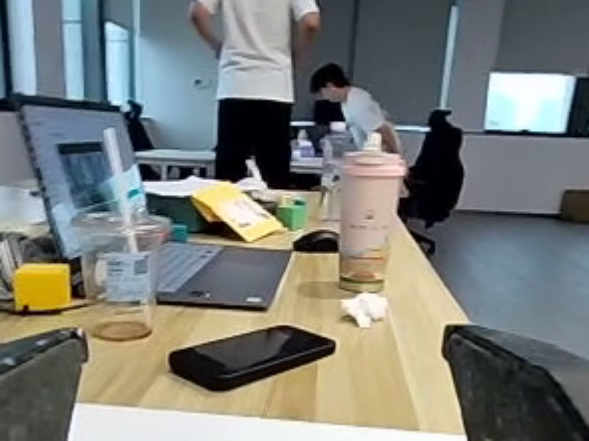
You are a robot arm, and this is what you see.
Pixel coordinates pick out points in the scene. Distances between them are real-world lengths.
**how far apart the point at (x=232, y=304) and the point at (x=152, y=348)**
181 mm or so.

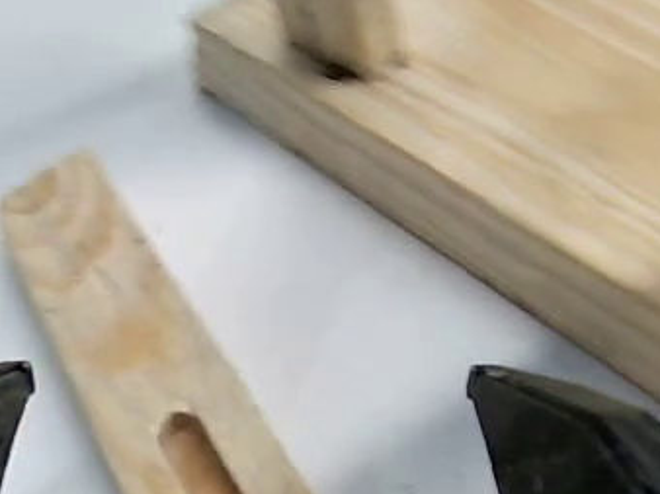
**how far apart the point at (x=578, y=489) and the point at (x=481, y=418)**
27 mm or so.

